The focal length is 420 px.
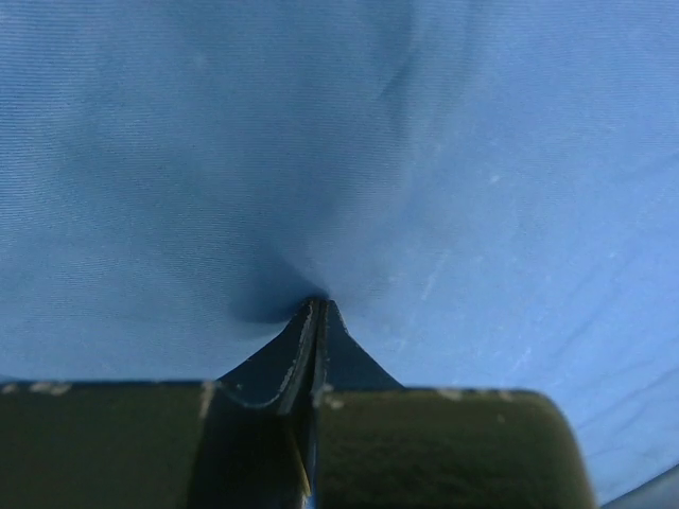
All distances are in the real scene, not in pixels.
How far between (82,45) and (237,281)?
7.0 cm

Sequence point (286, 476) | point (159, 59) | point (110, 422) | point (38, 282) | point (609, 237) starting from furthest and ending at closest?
point (609, 237) > point (38, 282) > point (159, 59) > point (286, 476) > point (110, 422)

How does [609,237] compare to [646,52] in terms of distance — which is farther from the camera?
[609,237]

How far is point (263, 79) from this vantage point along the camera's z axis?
0.089 m

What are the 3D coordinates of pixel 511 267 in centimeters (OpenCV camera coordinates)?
(6.1, 0.3, 14.6)

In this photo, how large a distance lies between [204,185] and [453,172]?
66mm

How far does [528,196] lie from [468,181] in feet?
0.074

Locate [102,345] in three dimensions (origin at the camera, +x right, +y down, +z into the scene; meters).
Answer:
(-0.077, 0.028, 0.135)

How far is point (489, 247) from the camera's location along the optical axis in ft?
0.451

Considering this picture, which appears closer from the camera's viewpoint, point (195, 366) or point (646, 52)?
point (646, 52)

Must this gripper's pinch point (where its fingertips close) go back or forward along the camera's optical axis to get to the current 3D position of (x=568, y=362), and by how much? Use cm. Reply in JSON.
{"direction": "forward", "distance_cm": 4.9}

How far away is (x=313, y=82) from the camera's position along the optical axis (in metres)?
0.091

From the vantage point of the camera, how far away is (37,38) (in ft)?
0.253

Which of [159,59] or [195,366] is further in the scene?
[195,366]

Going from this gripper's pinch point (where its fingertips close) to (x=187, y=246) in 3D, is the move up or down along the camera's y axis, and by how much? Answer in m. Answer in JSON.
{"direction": "up", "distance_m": 0.021}

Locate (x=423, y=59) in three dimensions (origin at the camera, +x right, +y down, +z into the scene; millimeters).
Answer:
(19, -44, 92)

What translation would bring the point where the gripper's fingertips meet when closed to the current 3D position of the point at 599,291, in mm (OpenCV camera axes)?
(110, -4, 15)

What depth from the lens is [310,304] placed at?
0.134 metres

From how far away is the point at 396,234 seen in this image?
0.414 feet

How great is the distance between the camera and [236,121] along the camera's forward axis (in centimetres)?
9.4

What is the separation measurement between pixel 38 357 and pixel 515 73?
16.2 centimetres

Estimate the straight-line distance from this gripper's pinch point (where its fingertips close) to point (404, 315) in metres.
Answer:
0.030

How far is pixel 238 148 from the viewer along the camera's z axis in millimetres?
98

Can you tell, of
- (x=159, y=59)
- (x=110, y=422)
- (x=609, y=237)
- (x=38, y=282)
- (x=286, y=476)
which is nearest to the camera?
(x=110, y=422)

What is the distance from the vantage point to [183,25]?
0.079 m

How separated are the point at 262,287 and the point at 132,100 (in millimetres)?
64

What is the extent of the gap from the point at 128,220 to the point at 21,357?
0.224 ft
